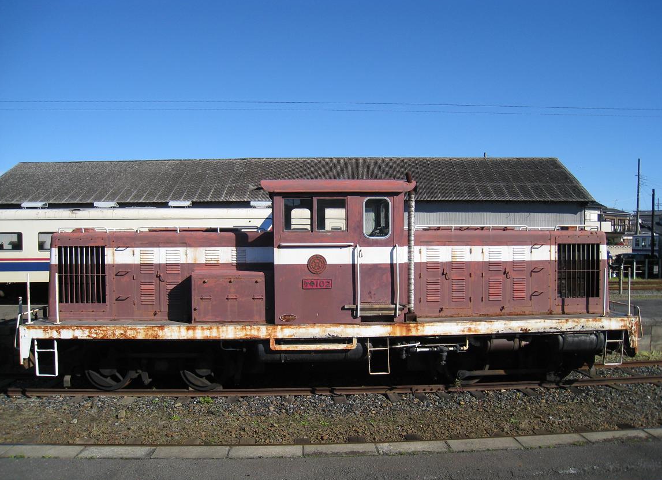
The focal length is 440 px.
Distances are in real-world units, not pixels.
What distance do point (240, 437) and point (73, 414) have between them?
9.22 feet

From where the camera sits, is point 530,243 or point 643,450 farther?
point 530,243

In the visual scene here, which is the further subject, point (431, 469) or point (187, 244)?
point (187, 244)

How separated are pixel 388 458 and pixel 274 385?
11.0 feet

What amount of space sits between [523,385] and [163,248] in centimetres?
654

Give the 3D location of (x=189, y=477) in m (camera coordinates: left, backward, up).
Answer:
(1.46, -4.55, -2.44)

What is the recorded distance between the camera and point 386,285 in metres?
6.87

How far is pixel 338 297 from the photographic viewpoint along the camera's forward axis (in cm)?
684

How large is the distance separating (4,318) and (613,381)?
48.5 feet

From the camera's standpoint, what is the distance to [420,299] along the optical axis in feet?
24.2

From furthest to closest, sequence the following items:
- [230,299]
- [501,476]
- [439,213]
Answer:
[439,213]
[230,299]
[501,476]

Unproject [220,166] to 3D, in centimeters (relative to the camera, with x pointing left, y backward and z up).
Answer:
(694, -2789, 463)

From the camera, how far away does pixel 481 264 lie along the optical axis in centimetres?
752

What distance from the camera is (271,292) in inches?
278

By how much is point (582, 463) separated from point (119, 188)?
84.6ft

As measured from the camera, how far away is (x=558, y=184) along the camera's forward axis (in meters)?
26.5

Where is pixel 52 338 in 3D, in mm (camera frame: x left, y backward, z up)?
(4241, -6765, -1501)

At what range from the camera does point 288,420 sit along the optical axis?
6212mm

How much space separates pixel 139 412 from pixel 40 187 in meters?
24.5

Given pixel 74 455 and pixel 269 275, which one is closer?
pixel 74 455

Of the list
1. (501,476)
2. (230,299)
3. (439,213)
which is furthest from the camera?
(439,213)

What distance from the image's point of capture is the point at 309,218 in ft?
22.2

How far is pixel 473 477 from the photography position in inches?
178
